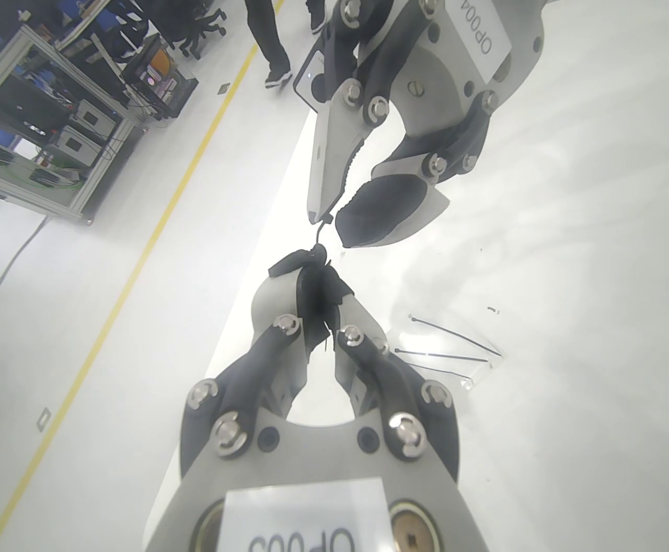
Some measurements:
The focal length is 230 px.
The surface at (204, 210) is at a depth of 1693mm.
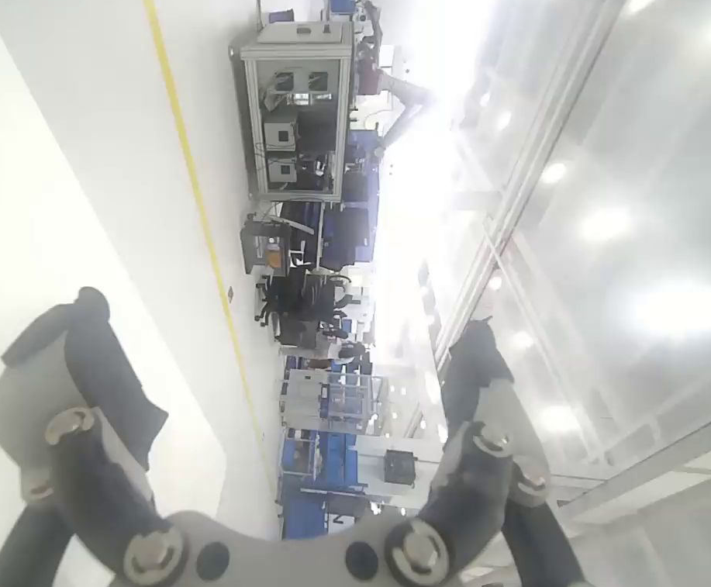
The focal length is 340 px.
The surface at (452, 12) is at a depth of 5847mm.
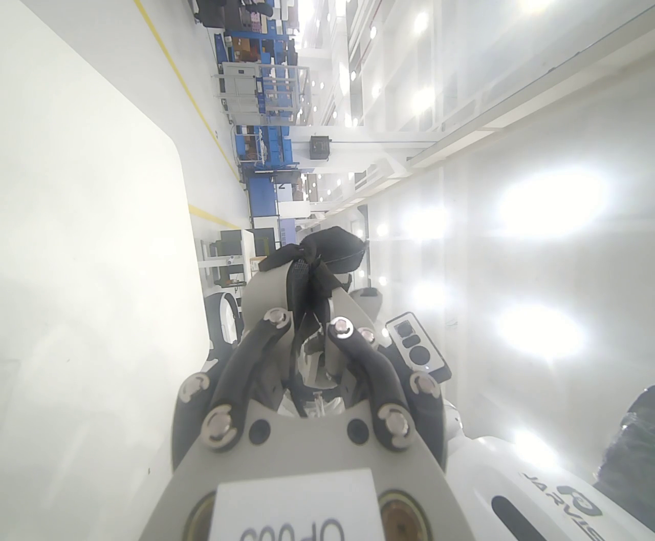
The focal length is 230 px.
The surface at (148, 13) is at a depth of 1925mm.
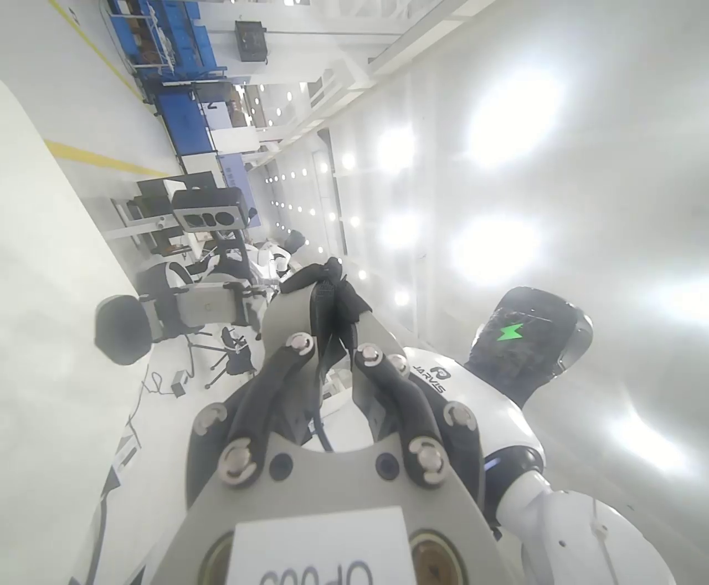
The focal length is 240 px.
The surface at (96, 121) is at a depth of 2456mm.
